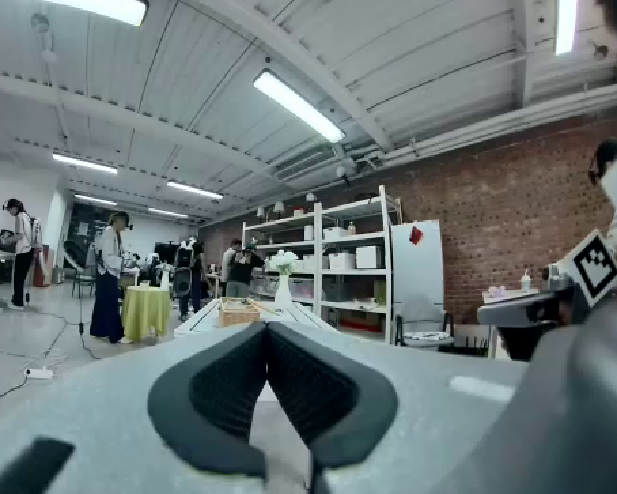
Give the depth of the spot at (276, 204) relative to the camera. A rough figure will do.
12 feet

How far is the spot at (306, 146) to the spot at (351, 70)? A rough figure will do.
4 feet

distance from camera to the spot at (306, 146)? A rough figure will do.
9 feet

camera to the spot at (228, 170) longer than camera to the spot at (364, 89)?
yes

Checking: how far is the spot at (428, 217) from my camera right now? A rough figure will do.
9 feet

The spot at (351, 70) closer than the spot at (291, 192)?
yes

In three-dimensional space, how far apart are the spot at (291, 192) and the spot at (428, 217)? A rough figure will do.
10 feet

